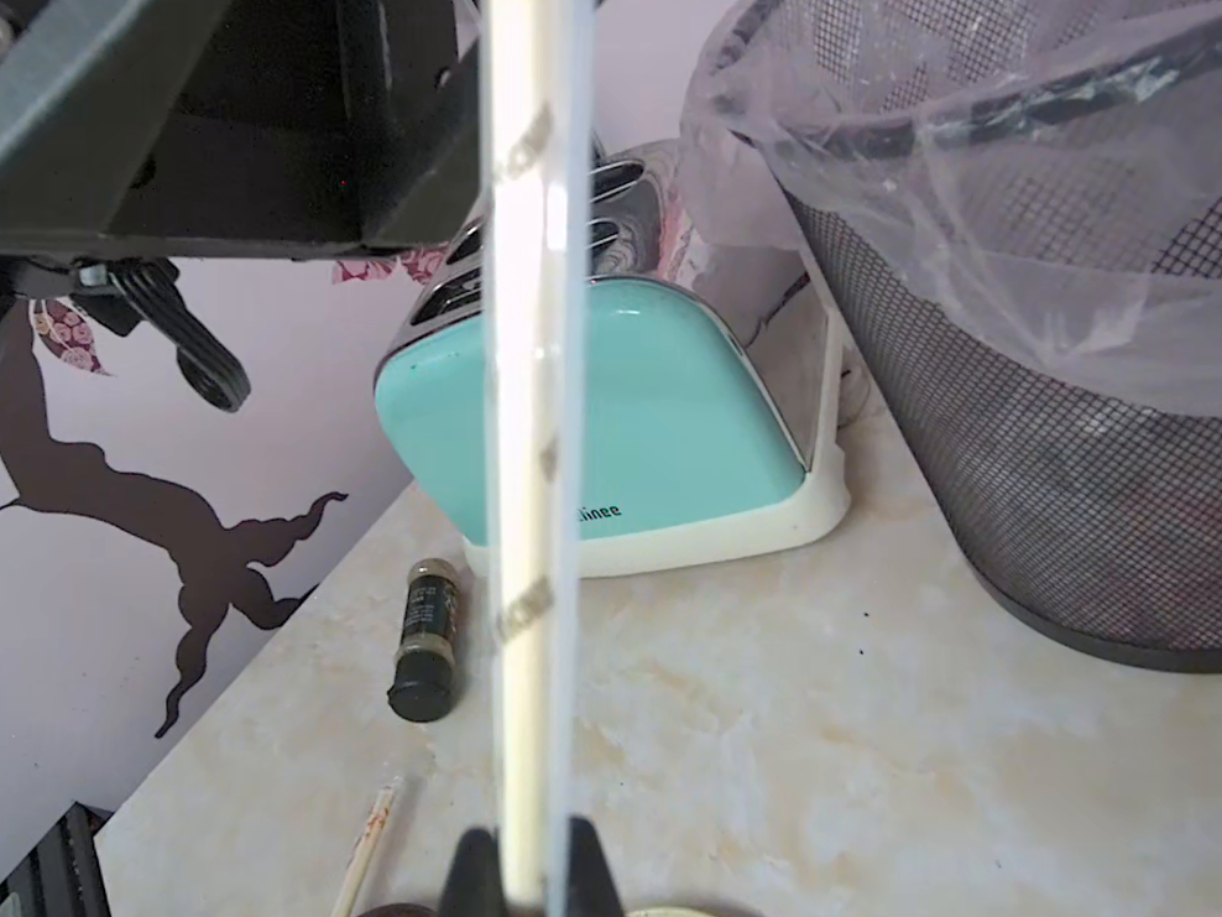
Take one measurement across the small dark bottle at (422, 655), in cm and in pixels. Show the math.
Real span ~ 11.1 cm
Edges: (419, 722), (428, 560)
Span in the image = sqrt((428 - 419)**2 + (722 - 560)**2) = 162 px
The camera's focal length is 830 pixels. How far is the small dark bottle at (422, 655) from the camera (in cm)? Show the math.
Distance from the camera = focal length * real span / span in the image = 830 * 11.1 / 162 = 56.9 cm
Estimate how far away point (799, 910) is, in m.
0.363
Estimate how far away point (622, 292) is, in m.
0.419
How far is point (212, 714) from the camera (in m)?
0.698
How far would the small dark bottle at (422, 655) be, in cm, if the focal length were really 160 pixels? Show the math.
Distance from the camera = focal length * real span / span in the image = 160 * 11.1 / 162 = 11.0 cm
